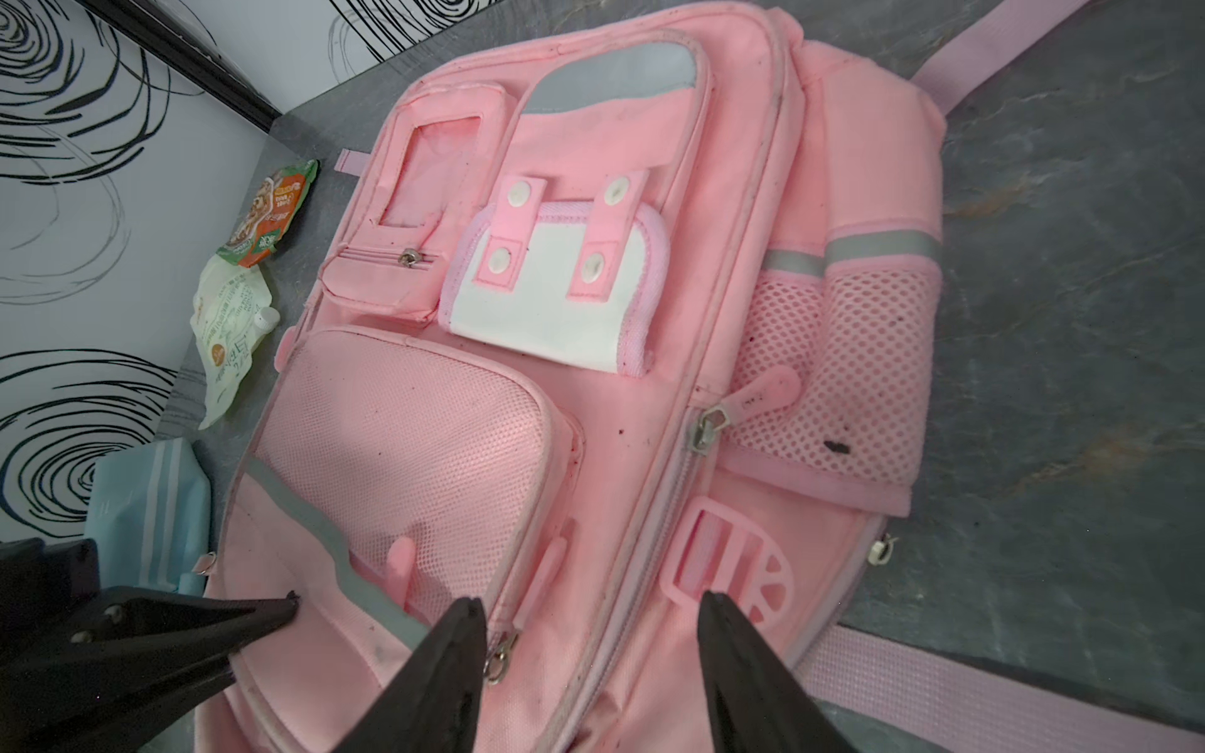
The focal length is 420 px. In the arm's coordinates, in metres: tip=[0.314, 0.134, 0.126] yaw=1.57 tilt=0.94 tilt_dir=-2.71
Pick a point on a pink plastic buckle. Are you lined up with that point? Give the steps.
Pink plastic buckle: at (723, 560)
Spot straight below the gripper: (665, 589)
Error right in the picture: about 0.019 m
Error up in the picture: about 0.009 m
Picture right, in the arm's axes = (cos(yaw), sin(yaw)) = (cos(1.57), sin(1.57)) = (0.001, 1.000)
Picture up, in the arm's axes = (-sin(yaw), cos(yaw)) = (-1.000, 0.001)
Move = error right * picture right + error up * picture up = 0.019 * (0.001, 1.000) + 0.009 * (-1.000, 0.001) = (-0.009, 0.019) m
Target = tip + move = (0.314, 0.134) + (-0.009, 0.019) = (0.305, 0.153) m
Length of the move = sqrt((-0.009)^2 + 0.019^2) = 0.021 m
Lined up (within 0.02 m)? 0.021 >= 0.02, so no
